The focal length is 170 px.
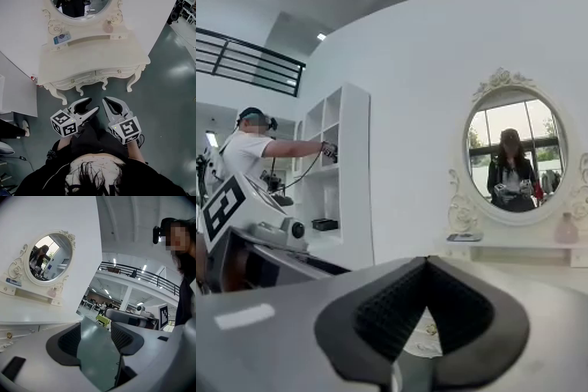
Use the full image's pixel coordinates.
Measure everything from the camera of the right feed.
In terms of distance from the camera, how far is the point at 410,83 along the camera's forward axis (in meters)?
0.992

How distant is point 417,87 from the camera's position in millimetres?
948

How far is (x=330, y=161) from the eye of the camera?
4.342 ft

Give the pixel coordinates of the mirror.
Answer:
(514, 153)

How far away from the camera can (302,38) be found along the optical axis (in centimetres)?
277.8

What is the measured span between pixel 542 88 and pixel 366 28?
1.927m

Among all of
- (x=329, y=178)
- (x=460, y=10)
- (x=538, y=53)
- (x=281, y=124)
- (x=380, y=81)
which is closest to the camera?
(x=538, y=53)

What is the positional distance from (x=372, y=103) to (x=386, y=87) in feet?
0.598

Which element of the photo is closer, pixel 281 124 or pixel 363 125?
pixel 363 125

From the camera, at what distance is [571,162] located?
0.436 meters

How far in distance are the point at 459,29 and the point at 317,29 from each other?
395.3 cm

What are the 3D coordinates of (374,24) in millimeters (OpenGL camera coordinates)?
(-269, 1734, -1321)

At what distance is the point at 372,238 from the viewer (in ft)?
4.394

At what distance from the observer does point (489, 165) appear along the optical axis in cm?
70.1

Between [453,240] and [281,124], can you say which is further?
[281,124]

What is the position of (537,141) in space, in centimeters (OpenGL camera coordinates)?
(60.1, 21.4, -54.4)

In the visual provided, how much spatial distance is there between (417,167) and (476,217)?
432 mm

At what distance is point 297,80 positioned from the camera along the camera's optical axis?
2.980m
